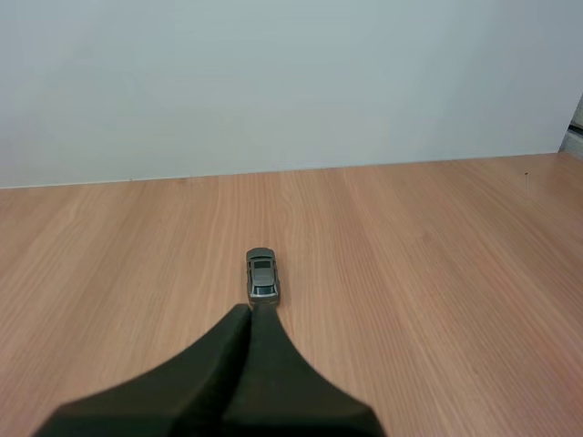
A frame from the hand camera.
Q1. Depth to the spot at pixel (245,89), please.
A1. Approx. 41.8 centimetres

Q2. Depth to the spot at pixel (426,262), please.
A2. Approx. 32.2 centimetres

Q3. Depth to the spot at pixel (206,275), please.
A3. Approx. 31.7 centimetres

